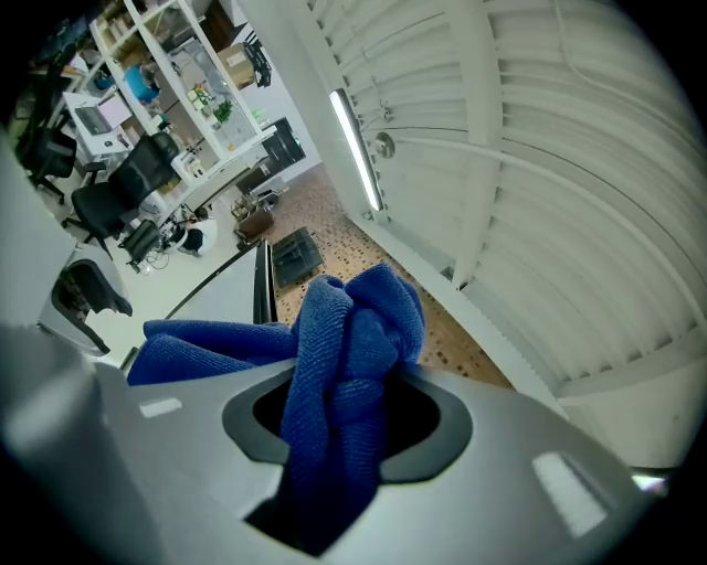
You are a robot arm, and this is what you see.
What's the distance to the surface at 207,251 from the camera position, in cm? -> The depth is 209.9 centimetres.
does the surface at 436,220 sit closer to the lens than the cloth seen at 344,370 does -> No
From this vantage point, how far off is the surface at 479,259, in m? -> Looks like 1.231 metres.
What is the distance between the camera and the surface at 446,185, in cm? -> Estimated at 112.3 centimetres.
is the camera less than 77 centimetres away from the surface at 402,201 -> No
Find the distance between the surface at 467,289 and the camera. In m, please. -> Estimated at 1.491 metres.
